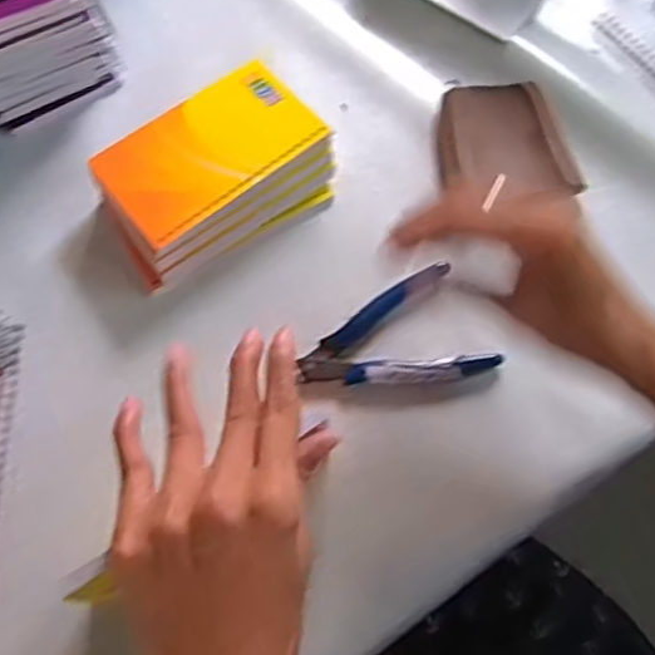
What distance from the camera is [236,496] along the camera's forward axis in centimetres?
31.7

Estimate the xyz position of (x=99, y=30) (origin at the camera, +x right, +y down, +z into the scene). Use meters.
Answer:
(-0.148, -0.192, 0.461)

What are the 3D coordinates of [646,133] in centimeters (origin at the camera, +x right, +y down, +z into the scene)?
(22.5, -13.6, 49.7)

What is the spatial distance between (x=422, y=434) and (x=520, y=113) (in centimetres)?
22.4

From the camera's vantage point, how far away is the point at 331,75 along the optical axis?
0.525 metres

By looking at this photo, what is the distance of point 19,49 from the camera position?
1.462ft

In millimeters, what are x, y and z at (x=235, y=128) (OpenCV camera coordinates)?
(-58, -127, 459)

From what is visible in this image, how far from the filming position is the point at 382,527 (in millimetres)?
419

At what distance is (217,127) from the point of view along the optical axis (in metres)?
0.459

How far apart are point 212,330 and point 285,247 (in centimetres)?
7.3

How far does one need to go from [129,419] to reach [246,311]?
0.389 feet

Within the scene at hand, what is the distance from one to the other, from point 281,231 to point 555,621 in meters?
0.314

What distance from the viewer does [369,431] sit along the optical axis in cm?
42.7

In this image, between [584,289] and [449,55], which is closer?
[584,289]

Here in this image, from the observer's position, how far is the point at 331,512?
421 mm

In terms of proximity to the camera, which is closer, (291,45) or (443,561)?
(443,561)

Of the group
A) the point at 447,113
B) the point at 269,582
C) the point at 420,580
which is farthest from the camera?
the point at 447,113

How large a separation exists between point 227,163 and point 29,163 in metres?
0.156

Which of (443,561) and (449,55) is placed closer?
(443,561)

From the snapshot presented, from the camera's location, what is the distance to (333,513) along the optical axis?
421 millimetres

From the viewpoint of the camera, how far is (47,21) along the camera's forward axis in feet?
1.379

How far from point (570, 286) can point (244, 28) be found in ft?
1.122

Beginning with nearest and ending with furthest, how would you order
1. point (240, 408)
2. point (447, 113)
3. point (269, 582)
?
point (269, 582)
point (240, 408)
point (447, 113)
